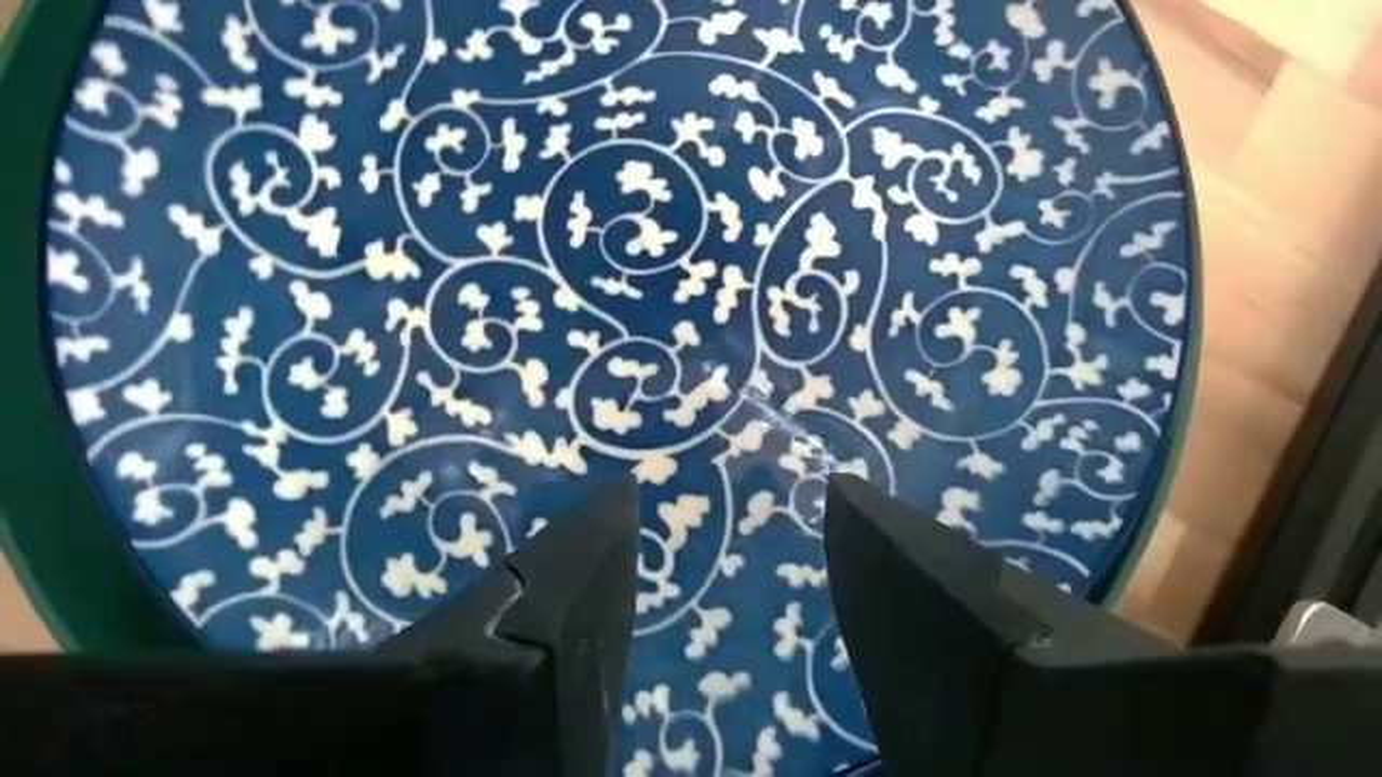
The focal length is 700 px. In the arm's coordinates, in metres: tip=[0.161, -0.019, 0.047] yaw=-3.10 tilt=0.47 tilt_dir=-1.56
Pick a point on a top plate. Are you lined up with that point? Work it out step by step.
Top plate: pixel (491, 251)
Going straight down, the gripper lands at: (737, 493)
Gap right in the image ≈ -0.049 m
Gap up in the image ≈ 0.048 m
Image right, in the arm's axes = (cos(yaw), sin(yaw)) = (cos(-3.10), sin(-3.10)) = (-0.999, -0.042)
Image up, in the arm's axes = (-sin(yaw), cos(yaw)) = (0.042, -0.999)
Move = gap right * image right + gap up * image up = -0.049 * (-0.999, -0.042) + 0.048 * (0.042, -0.999) = (0.051, -0.046) m
Target = tip + move = (0.161, -0.019) + (0.051, -0.046) = (0.212, -0.065) m
Distance to move = sqrt(0.051^2 + (-0.046)^2) = 0.069 m
Lined up (within 0.02 m)? 0.069 >= 0.02, so no
